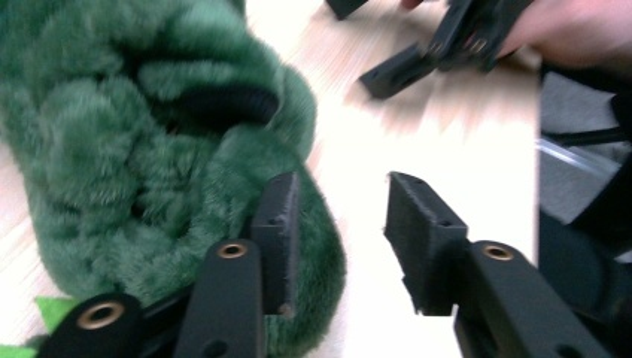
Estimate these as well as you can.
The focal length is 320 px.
What's the range from the camera to the cloth at <149, 149> (m)? Answer in a sentence.

The range from the camera to the cloth at <149, 149> is 0.125 m.

Determine whether point <148, 106> is positioned at a distance of less than 0.063 m from the camera.

No

Compute the depth of point <585, 281> in camera coordinates. Give it in m. Answer in a sentence.

Along the camera's viewing axis, point <585, 281> is 0.295 m out.

